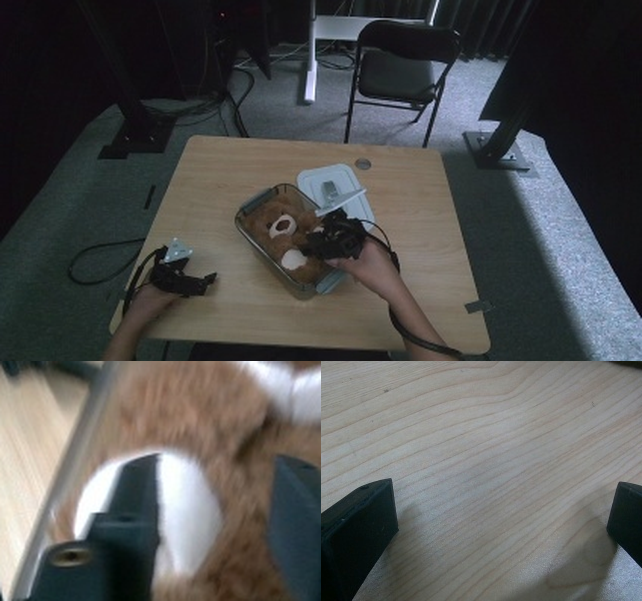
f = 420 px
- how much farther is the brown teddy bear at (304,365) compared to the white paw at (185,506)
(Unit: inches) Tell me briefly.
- Just about 1.1 in.
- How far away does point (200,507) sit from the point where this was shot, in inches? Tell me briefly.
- About 5.2 in from the camera.
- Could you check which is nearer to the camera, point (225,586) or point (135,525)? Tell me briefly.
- That's point (135,525).
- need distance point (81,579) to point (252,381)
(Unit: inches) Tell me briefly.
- Roughly 4.1 in.
